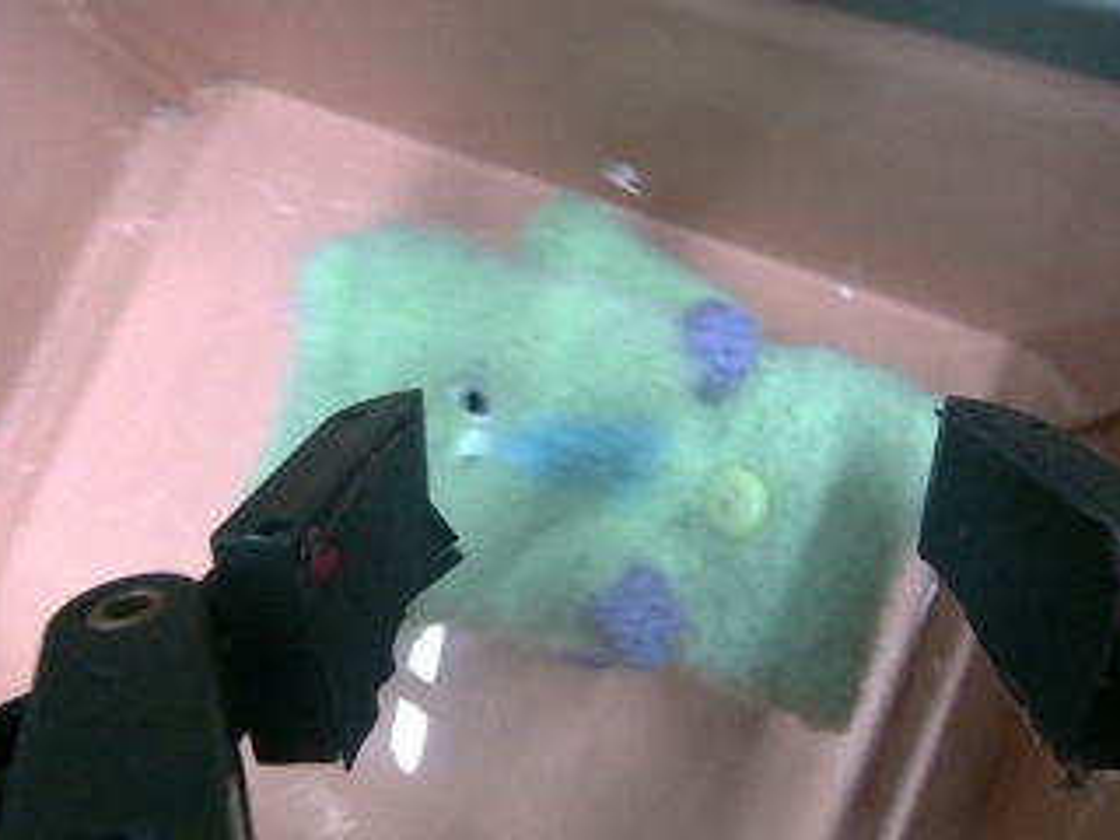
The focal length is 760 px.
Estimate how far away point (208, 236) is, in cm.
19.7
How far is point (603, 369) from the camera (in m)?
0.12
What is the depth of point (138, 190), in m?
0.20
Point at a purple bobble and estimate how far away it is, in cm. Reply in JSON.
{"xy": [719, 327], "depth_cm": 12.8}
